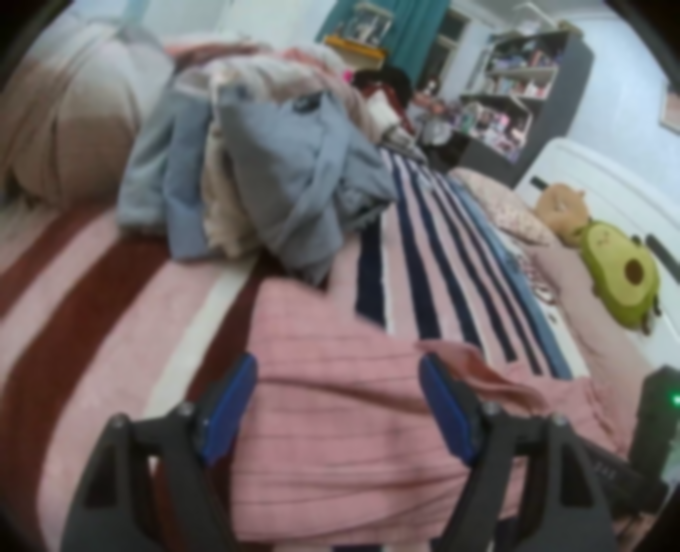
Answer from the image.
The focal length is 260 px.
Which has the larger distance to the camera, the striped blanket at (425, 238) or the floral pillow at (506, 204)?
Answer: The floral pillow, it's more distant.
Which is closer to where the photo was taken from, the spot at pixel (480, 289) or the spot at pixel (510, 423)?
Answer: I'd say the spot at pixel (510, 423).
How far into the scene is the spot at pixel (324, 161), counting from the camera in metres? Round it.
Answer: Estimated at 0.22 meters.
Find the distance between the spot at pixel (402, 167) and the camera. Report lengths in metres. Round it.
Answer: 0.92 meters from the camera.
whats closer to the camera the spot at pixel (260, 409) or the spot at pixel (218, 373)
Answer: Pretty sure it's the spot at pixel (260, 409).
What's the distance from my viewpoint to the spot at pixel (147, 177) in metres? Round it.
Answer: It's about 0.19 meters away.
